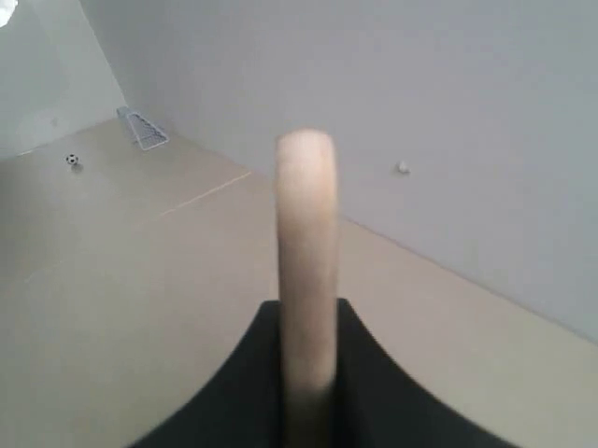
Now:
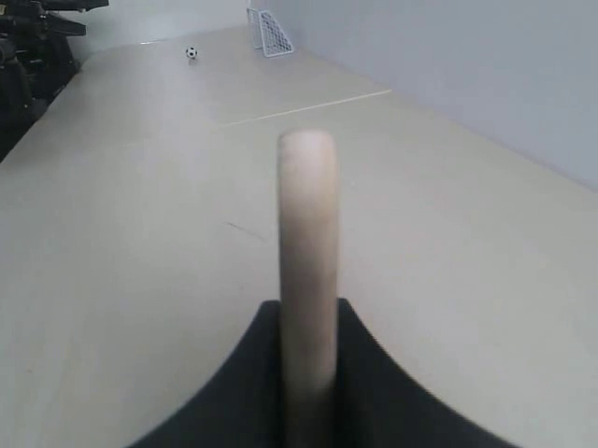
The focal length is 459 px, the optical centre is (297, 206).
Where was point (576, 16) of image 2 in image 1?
[341, 125]
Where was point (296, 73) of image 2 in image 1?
[173, 165]
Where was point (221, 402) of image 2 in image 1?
on the gripper
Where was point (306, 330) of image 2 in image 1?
moved
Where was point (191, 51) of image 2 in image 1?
[71, 158]
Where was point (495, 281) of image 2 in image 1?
hidden
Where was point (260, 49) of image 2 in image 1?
[136, 142]
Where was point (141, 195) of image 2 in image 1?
[41, 333]
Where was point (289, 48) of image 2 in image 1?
[163, 137]
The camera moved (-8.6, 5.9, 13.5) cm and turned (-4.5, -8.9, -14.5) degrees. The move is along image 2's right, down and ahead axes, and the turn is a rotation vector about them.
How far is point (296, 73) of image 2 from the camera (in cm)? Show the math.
Match in image 1: (173, 165)
Lens distortion: small
With the camera's turn undone = (173, 165) rotated by (4.5, 8.9, 14.5) degrees = (264, 110)
Shift in y = 110 - 73 = 37 px
Pixels from centre = 110 - 206 = -96 px
Depth = (focal length · move down - pixels from centre · move ahead) / shift = (459 · 5.9 - (-96) · 13.5) / 37 = (2708.1 - (-1296)) / 37 = 4004.1 / 37 = 108.2 cm
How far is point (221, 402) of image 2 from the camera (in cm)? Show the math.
Match in image 1: it moves with the camera, so can't triangulate
Depth ≈ 7.5 cm
